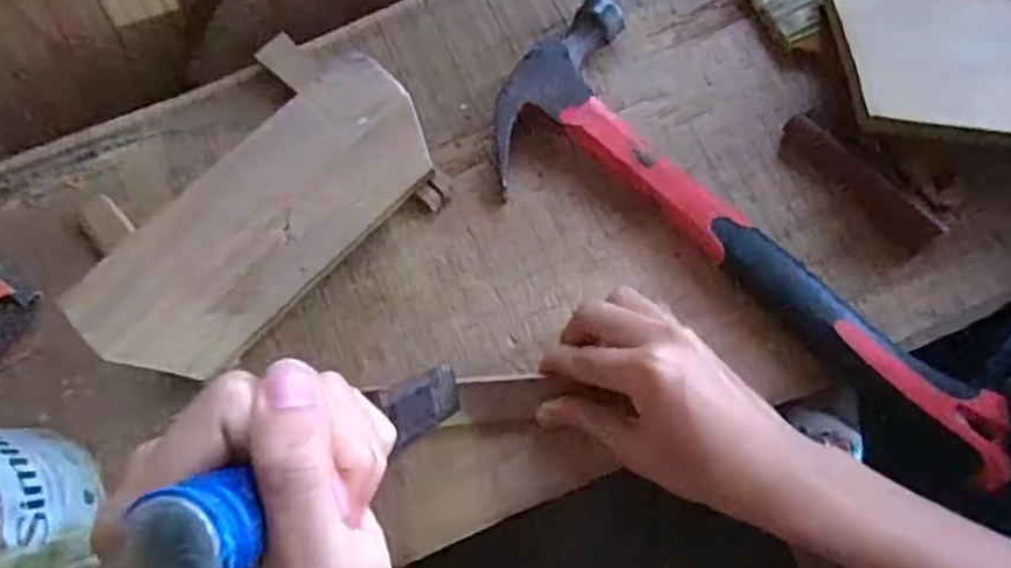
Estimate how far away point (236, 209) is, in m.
0.344
